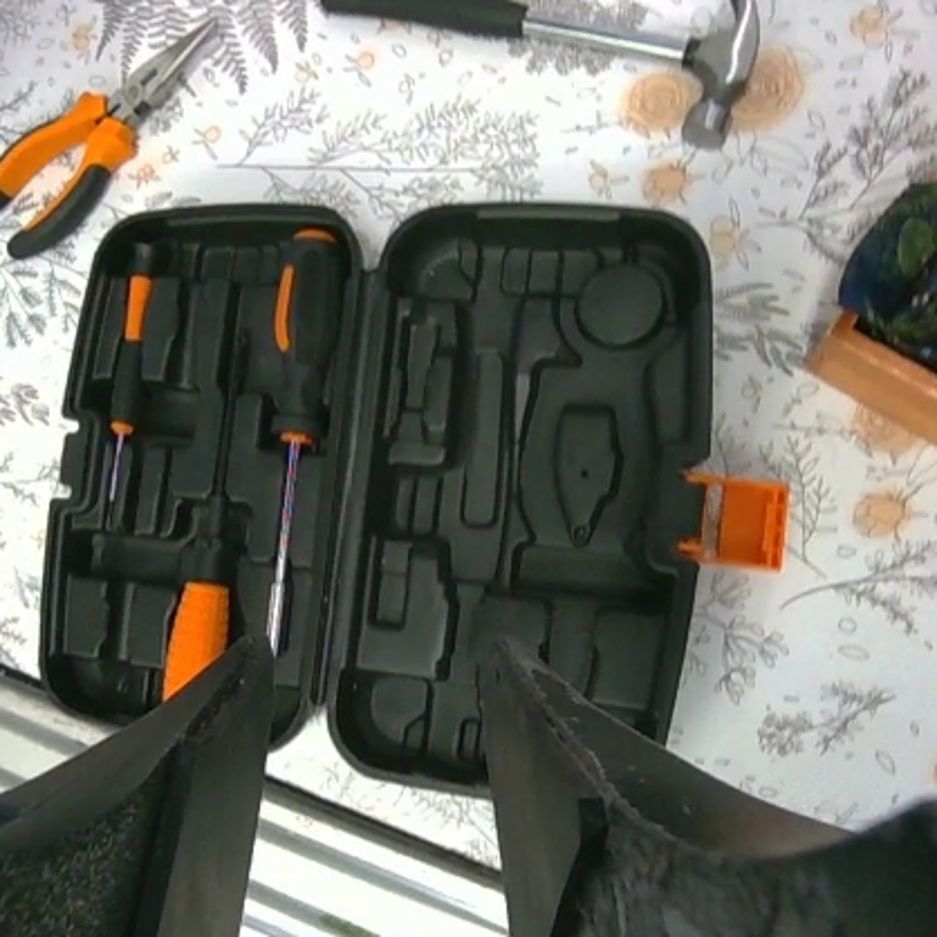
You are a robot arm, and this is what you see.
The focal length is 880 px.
[request] Give me the depth of the case at (494,487). Answer in a sentence.
[reply] The case at (494,487) appears at a camera distance of 397 millimetres.
[request] Along the approach direction, how far is the slim screwdriver at (314,274) past the fingertips? Answer in a sentence.
[reply] Along where the gripper points, the separation between its tips and the slim screwdriver at (314,274) is 271 millimetres.
[request] Distance from the jaw tips to the pliers along the approach axis? Answer in a sentence.
[reply] The fingertips would come level with the pliers after a forward move of 387 millimetres.
[request] Left or right: where is the case at (494,487) relative to the jaws? Answer in a sentence.
[reply] Relative to the end effector, the case at (494,487) falls on the right.
[request] right shift needed to reach the pliers? Return a boolean.
[reply] False
[request] How far do I shift left or right to line up with the slim screwdriver at (314,274)? Answer in a sentence.
[reply] The left-right offset of the slim screwdriver at (314,274) with respect to the end effector is 30 millimetres to the left.
